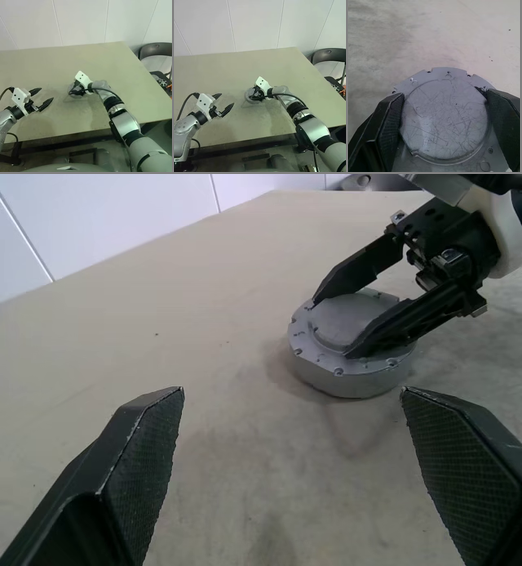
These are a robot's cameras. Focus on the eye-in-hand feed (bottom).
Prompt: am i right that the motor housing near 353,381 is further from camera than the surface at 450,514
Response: Yes

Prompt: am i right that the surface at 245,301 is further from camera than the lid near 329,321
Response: Yes

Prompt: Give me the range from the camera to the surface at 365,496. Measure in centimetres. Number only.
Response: 16.0

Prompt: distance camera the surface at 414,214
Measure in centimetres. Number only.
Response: 19.4

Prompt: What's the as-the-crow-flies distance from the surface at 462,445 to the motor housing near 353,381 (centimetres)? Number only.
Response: 12.7

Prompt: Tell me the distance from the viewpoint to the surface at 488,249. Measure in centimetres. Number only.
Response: 16.8

